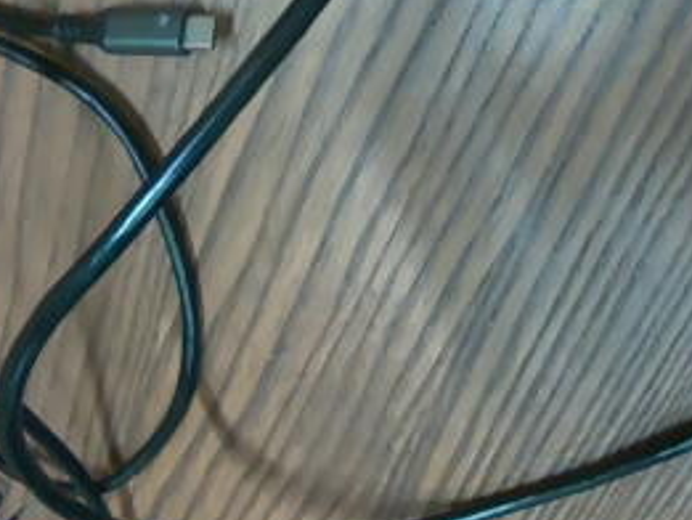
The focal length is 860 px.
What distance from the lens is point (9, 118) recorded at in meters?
0.233

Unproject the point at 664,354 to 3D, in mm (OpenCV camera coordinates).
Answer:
(73, 22, 192)

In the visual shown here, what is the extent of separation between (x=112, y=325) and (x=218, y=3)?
9.6 centimetres

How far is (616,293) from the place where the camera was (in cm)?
19.1

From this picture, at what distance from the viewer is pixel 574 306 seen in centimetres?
19.6

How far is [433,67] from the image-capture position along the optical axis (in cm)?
18.8

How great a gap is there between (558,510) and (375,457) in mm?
49

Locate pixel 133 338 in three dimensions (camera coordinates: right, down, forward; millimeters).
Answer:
(-58, 21, 244)

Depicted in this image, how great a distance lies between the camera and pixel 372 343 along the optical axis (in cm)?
21.8

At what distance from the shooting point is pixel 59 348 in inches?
10.04

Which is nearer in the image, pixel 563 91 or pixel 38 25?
pixel 563 91

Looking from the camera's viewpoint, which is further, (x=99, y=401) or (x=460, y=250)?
(x=99, y=401)

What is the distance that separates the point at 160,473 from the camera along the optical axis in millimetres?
259

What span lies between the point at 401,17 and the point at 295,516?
141mm

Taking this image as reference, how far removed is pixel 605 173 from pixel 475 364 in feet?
0.189

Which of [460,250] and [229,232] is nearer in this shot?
[460,250]

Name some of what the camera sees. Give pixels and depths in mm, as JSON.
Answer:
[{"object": "silvery plug", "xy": [155, 27], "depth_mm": 199}]

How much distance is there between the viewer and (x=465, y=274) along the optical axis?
203 mm
